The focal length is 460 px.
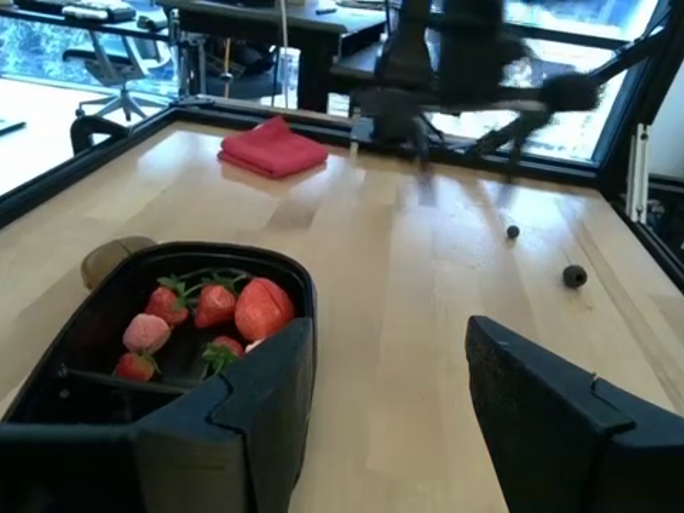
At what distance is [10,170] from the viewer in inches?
85.42

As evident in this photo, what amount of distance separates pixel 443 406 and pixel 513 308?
0.517 feet

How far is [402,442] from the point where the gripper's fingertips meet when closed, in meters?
0.22

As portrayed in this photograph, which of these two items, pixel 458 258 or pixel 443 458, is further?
pixel 458 258

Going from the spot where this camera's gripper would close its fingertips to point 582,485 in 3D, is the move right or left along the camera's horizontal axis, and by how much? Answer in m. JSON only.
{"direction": "right", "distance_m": 0.022}

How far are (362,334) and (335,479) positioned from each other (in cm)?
13.7

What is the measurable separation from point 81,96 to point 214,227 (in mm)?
3331

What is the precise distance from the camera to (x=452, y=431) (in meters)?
0.32

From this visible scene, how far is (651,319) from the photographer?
458 mm

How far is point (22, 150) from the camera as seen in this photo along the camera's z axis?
237.0cm

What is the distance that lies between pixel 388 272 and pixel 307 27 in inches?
29.24

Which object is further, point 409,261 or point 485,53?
point 409,261

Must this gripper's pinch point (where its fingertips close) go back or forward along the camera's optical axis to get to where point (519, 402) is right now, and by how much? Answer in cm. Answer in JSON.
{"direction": "back", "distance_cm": 3.2}

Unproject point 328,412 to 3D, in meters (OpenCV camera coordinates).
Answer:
(-0.009, 0.108, 0.319)

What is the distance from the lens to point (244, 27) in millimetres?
1021

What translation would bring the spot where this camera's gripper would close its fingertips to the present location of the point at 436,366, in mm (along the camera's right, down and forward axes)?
(66, 68, 260)

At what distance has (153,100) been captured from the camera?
115.48 inches

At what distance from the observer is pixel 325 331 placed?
39.0 cm

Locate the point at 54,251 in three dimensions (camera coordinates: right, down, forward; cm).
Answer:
(-27.4, -0.5, 43.7)

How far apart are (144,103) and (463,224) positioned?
9.501ft

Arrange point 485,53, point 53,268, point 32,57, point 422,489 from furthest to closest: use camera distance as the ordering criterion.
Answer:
1. point 32,57
2. point 53,268
3. point 485,53
4. point 422,489

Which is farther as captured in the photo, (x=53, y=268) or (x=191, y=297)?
(x=53, y=268)

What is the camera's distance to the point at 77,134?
651 mm

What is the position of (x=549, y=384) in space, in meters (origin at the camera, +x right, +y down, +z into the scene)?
(0.032, 0.020, 0.071)

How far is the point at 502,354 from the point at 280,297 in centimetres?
28.2

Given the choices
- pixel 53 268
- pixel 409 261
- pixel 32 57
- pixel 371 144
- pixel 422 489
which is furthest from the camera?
pixel 32 57

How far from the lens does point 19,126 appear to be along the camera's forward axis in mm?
2637
